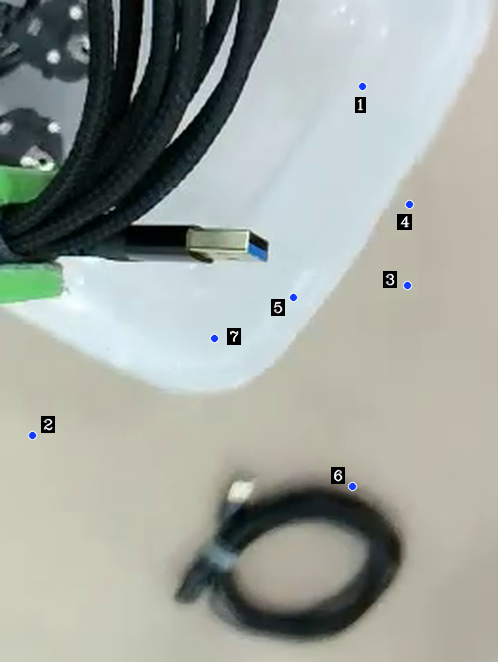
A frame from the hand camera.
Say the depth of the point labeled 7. 27.4 centimeters.
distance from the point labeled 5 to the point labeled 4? 14.4 centimeters.
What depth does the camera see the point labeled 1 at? 29.5 centimeters.
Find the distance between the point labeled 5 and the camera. 26.0 centimeters.
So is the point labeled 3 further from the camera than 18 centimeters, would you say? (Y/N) Y.
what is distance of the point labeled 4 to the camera 37.1 centimeters.
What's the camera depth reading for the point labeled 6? 42.6 centimeters.
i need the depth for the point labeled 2 38.4 centimeters.
